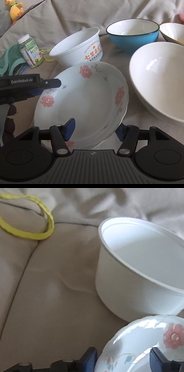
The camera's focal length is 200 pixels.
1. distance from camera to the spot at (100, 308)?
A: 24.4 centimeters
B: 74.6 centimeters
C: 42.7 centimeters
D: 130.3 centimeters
A
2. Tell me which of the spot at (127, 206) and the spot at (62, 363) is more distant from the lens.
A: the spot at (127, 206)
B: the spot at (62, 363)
A
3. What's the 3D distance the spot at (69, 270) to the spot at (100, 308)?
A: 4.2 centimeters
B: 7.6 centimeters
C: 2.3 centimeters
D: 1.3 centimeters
B
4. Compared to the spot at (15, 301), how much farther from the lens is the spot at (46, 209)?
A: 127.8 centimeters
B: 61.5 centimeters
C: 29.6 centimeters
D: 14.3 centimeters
D
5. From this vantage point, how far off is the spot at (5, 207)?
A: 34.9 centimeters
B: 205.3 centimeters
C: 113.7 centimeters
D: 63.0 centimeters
A
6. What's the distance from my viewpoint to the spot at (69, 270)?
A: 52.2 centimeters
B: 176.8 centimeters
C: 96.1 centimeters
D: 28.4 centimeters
D
